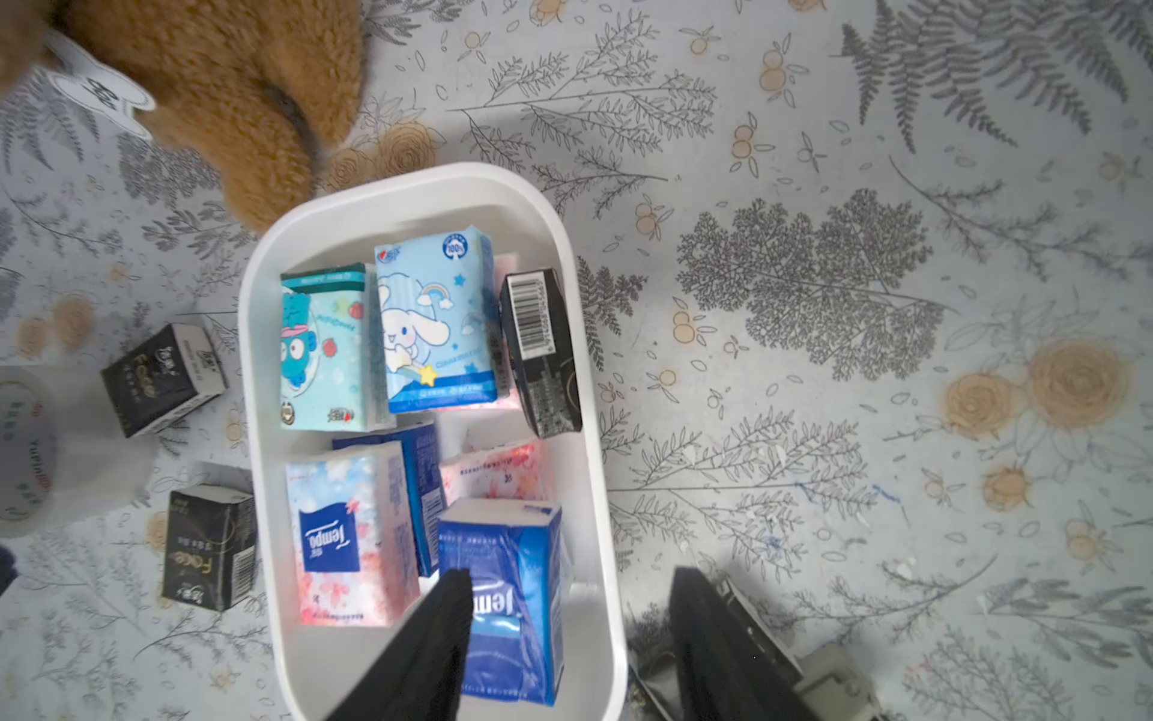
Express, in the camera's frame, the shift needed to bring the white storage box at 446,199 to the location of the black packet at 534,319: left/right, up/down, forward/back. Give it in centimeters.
4.2 centimetres right; 5.3 centimetres down; 2.4 centimetres back

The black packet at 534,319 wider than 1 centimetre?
Yes

